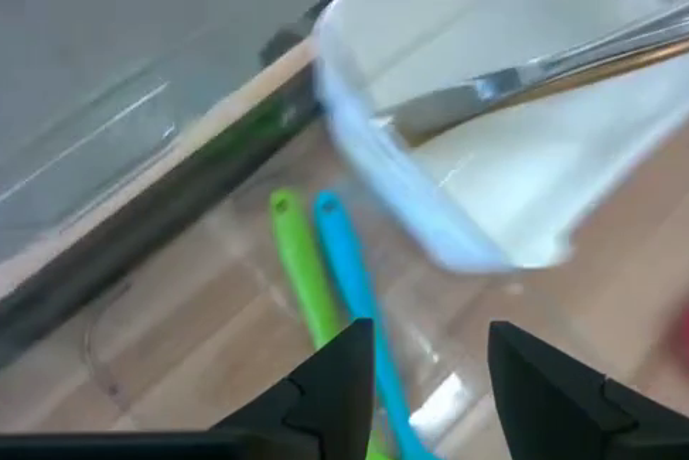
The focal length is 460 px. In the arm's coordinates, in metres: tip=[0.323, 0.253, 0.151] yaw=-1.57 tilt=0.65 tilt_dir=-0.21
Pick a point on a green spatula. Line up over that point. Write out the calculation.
Green spatula: pixel (299, 262)
Where the gripper would land: (371, 367)
Error right in the picture ≈ -0.038 m
Error up in the picture ≈ 0.050 m
Picture right, in the arm's axes = (cos(yaw), sin(yaw)) = (cos(-1.57), sin(-1.57)) = (0.001, -1.000)
Picture up, in the arm's axes = (-sin(yaw), cos(yaw)) = (1.000, 0.001)
Move = error right · picture right + error up · picture up = -0.038 · (0.001, -1.000) + 0.050 · (1.000, 0.001) = (0.050, 0.038) m
Target = tip + move = (0.323, 0.253) + (0.050, 0.038) = (0.373, 0.291) m
Distance to move = √(0.050² + 0.038²) = 0.063 m
Lined up to begin with (within 0.02 m)? 0.063 ≥ 0.02, so no
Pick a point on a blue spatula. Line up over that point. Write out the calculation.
Blue spatula: pixel (348, 271)
Where the gripper would land: (371, 367)
Error right in the picture ≈ -0.014 m
Error up in the picture ≈ 0.047 m
Picture right, in the arm's axes = (cos(yaw), sin(yaw)) = (cos(-1.57), sin(-1.57)) = (0.001, -1.000)
Picture up, in the arm's axes = (-sin(yaw), cos(yaw)) = (1.000, 0.001)
Move = error right · picture right + error up · picture up = -0.014 · (0.001, -1.000) + 0.047 · (1.000, 0.001) = (0.047, 0.014) m
Target = tip + move = (0.323, 0.253) + (0.047, 0.014) = (0.370, 0.267) m
Distance to move = √(0.047² + 0.014²) = 0.049 m
Lined up to begin with (within 0.02 m)? 0.049 ≥ 0.02, so no
